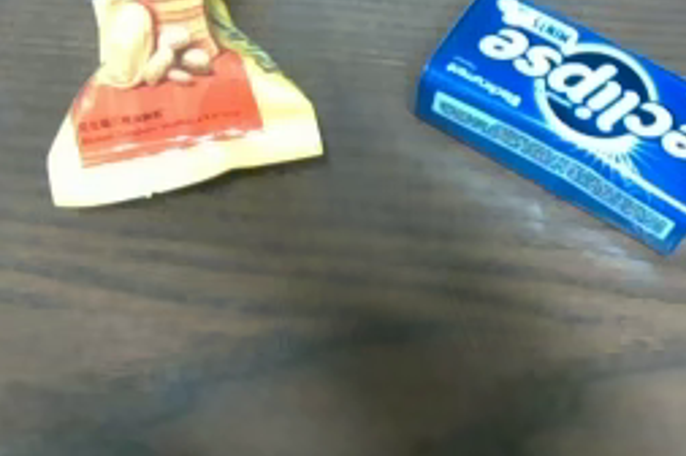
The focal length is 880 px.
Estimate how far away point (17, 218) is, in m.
0.22
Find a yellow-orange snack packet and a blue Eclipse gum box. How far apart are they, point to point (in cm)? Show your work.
Yellow-orange snack packet: pixel (188, 107), depth ≈ 21.0 cm
Blue Eclipse gum box: pixel (557, 101), depth ≈ 21.5 cm
Difference across the image ≈ 8.9 cm
Depth difference = 21.5 - 21.0 = 0.5 cm
Straight-line distance = √(difference across the image² + depth difference²) = √(8.9² + 0.5²) = 8.9 cm
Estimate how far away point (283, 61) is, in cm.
24.5
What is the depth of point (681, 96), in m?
0.22
